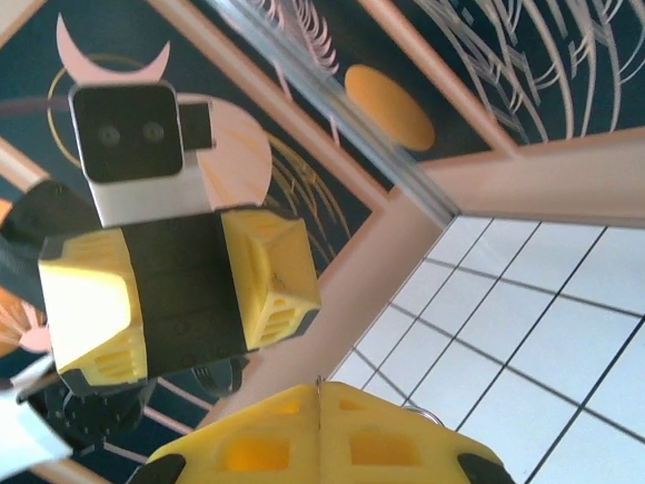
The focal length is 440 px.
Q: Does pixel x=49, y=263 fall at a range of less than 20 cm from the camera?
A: Yes
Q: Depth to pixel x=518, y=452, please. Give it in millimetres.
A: 406 mm
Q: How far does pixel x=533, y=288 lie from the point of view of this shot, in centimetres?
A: 53.2 cm
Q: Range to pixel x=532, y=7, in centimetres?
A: 37.4 cm
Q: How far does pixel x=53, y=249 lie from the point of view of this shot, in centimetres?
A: 14.4 cm
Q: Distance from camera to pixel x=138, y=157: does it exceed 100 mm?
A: Yes
